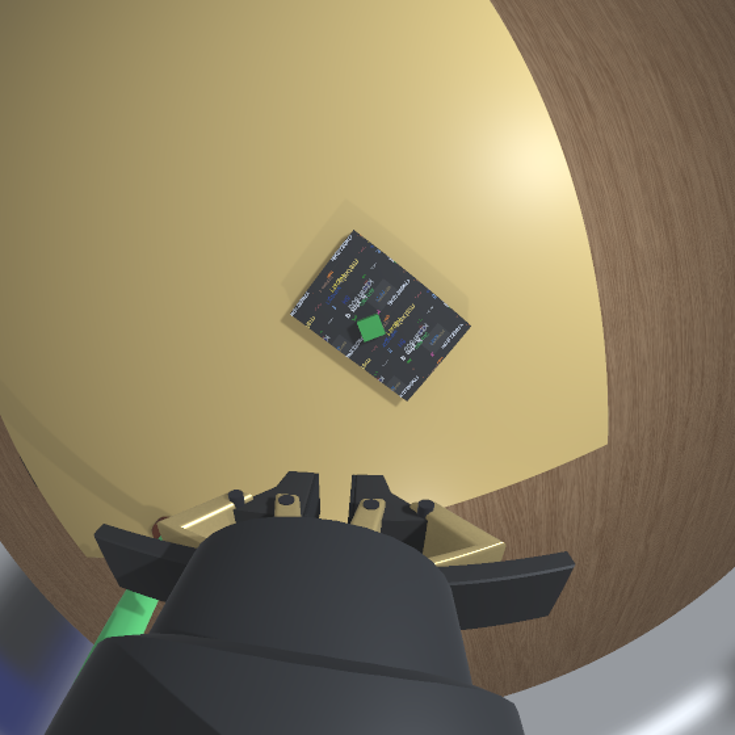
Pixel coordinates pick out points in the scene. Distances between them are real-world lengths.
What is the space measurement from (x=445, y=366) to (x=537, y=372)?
129 mm

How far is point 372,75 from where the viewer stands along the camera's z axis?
313 mm

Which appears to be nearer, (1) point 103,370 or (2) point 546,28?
(1) point 103,370

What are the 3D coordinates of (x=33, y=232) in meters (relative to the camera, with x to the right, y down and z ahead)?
(-0.551, -0.222, 0.349)

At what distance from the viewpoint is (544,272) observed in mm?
384

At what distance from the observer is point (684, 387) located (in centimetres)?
134.4

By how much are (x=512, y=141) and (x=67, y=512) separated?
1045 millimetres

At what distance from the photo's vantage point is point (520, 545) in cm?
160.1

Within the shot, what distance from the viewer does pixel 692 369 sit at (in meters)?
1.313

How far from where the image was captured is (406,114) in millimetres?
329

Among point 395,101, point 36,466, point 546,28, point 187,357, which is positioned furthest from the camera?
point 546,28

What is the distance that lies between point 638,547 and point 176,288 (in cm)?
290.4

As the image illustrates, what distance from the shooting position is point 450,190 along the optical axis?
0.357 meters

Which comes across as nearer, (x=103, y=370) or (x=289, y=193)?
(x=289, y=193)

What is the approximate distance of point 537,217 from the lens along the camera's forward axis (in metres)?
0.364

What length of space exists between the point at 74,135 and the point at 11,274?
27.2 centimetres

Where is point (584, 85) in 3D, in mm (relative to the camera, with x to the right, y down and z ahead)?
(944, -1223, 935)
